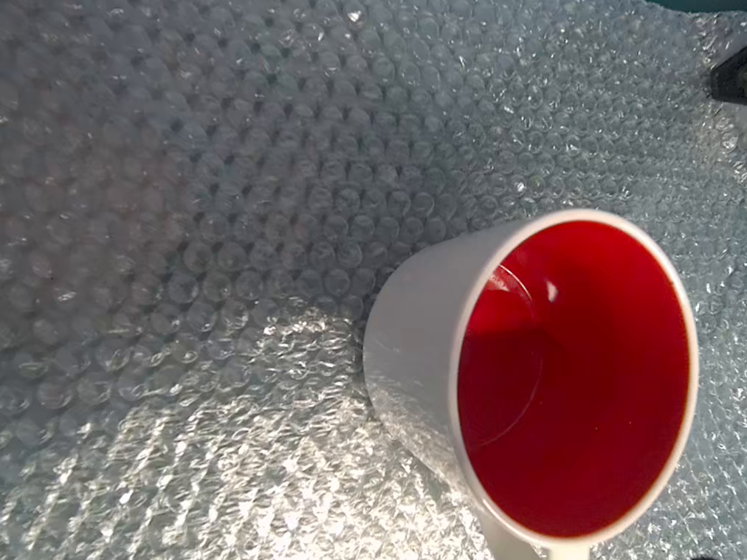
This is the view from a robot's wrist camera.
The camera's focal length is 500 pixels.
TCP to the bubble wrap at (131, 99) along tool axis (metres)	0.10
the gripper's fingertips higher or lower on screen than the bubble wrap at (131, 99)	lower
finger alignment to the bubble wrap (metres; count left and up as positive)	[0.10, 0.06]
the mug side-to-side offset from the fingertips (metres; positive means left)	-0.04
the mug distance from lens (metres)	0.21
